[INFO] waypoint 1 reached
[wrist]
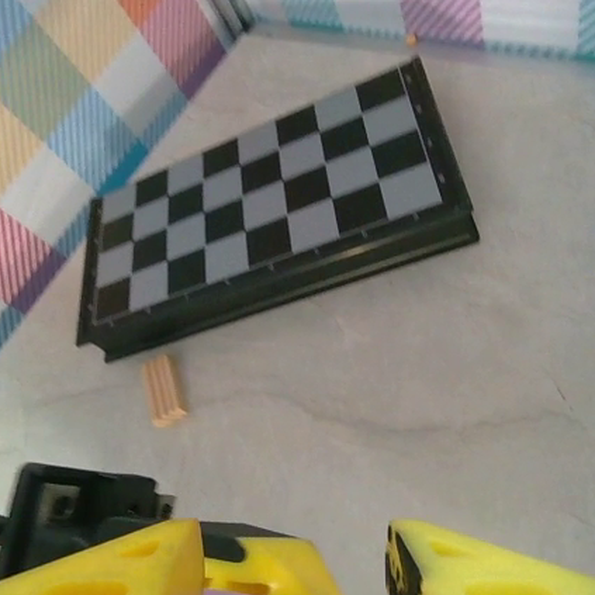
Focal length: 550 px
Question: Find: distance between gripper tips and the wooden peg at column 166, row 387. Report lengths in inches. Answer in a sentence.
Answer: The gap is 15.5 inches.

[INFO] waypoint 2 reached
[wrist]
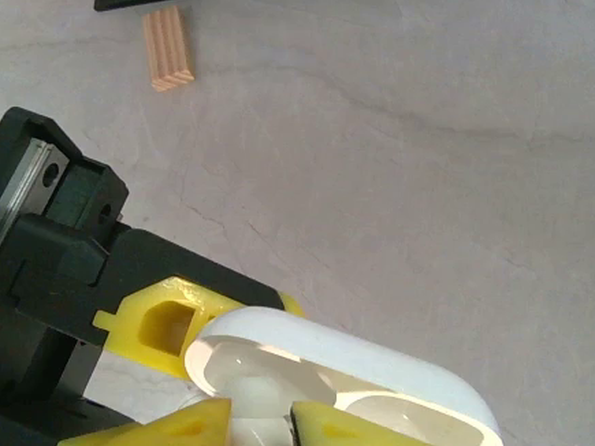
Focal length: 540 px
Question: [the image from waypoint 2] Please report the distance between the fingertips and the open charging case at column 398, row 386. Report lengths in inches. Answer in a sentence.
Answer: It's 1.0 inches.

